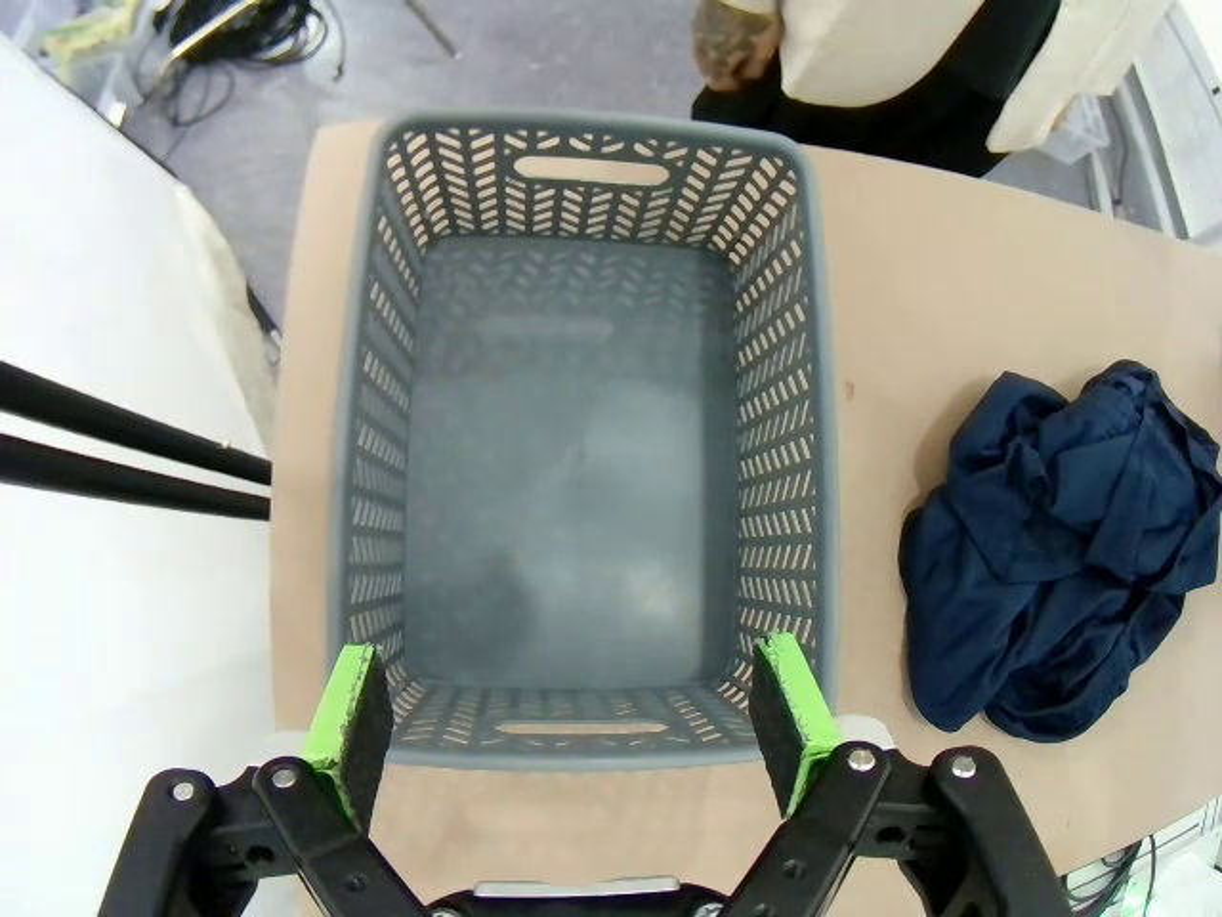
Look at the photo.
Input: Any idea how wide the grey basket is? Report lengths in centimetres. Roughly is fine. Tell me briefly.
Output: Best guess: 22 centimeters.
Input: Tell me: the black garment seen at (936, 125) or the grey basket, which is nearer the camera? Tell me briefly.
Output: the grey basket
